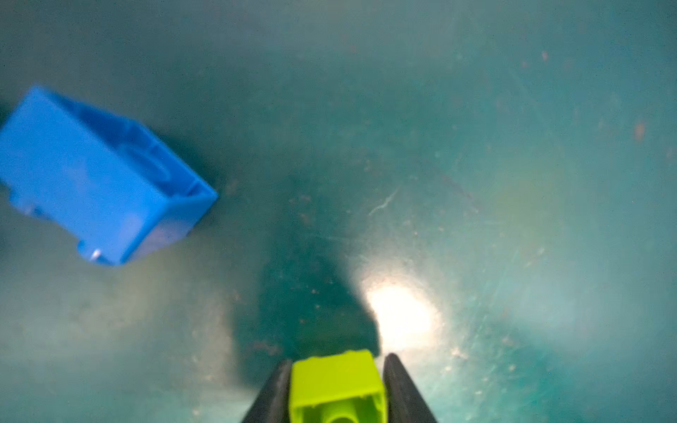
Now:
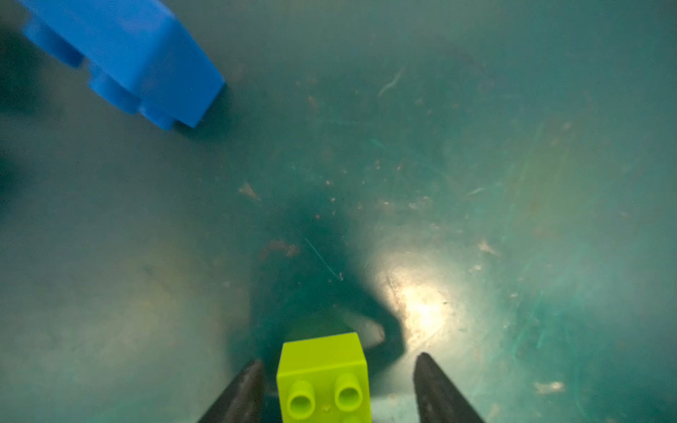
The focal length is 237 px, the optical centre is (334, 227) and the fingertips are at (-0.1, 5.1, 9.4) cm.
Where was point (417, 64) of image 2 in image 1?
[408, 189]
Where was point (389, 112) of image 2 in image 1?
[378, 231]
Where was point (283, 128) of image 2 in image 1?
[274, 240]
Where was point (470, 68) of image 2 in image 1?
[457, 196]
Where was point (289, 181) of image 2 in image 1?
[276, 288]
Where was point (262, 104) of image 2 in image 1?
[254, 217]
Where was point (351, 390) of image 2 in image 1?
out of view
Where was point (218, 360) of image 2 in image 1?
out of view
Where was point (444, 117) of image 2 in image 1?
[429, 237]
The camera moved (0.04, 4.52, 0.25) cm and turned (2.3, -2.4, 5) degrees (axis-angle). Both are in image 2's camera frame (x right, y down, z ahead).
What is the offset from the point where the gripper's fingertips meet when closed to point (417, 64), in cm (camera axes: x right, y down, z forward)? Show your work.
Match in image 1: (408, 189)
Lens distortion: small
Corrected for the turn = (408, 189) rotated by (-2.3, 2.4, -5) degrees = (415, 191)
Disparity in y = 191 - 64 = 127 px
Pixels from centre = 191 - 227 = -36 px
Depth = (focal length * move down - pixels from centre * move ahead) / disparity = (237 * 4.52 - (-36) * 0.25) / 127 = (1071.24 - (-9)) / 127 = 1080.24 / 127 = 8.5 cm
Right of the camera ≈ 3.0 cm
Down from the camera ≈ -5.5 cm
From the fingertips = (right, down, depth) - fingertips = (3.0, -5.5, 8.5) - (-0.1, 5.1, 9.4) = (3.1, -10.6, -0.9) cm
Between the fingers? no
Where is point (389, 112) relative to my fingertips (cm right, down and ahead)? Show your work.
Match in image 1: (378, 231)
Lens distortion: small
Corrected for the turn = (378, 231) rotated by (-2.3, 2.4, -5) degrees = (389, 236)
Disparity in y = 236 - 112 = 124 px
Pixels from centre = 236 - 227 = 9 px
Depth = (focal length * move down - pixels from centre * move ahead) / disparity = (237 * 4.52 - 9 * 0.25) / 124 = (1071.24 - 2.25) / 124 = 1068.99 / 124 = 8.6 cm
Right of the camera ≈ 2.0 cm
Down from the camera ≈ -3.9 cm
From the fingertips = (right, down, depth) - fingertips = (2.0, -3.9, 8.6) - (-0.1, 5.1, 9.4) = (2.1, -9.0, -0.8) cm
Between the fingers? no
